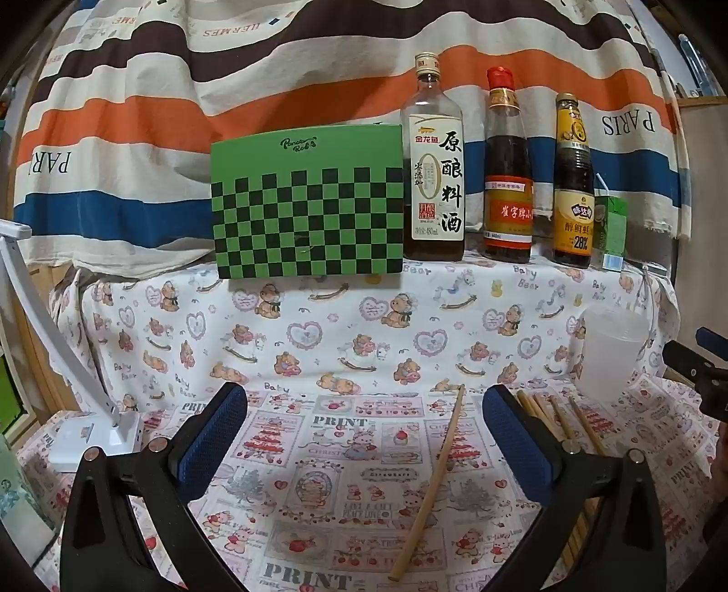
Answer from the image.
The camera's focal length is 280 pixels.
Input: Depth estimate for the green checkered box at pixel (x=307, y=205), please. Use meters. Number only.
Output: 0.223
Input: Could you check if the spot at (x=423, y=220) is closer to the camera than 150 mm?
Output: No
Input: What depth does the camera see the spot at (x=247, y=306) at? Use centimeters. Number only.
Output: 27.4
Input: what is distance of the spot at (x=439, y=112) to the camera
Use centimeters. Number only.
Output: 24.1
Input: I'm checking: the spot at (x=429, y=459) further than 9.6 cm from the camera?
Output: Yes
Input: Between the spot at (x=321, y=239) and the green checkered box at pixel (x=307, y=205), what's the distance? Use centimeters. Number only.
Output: 3.2
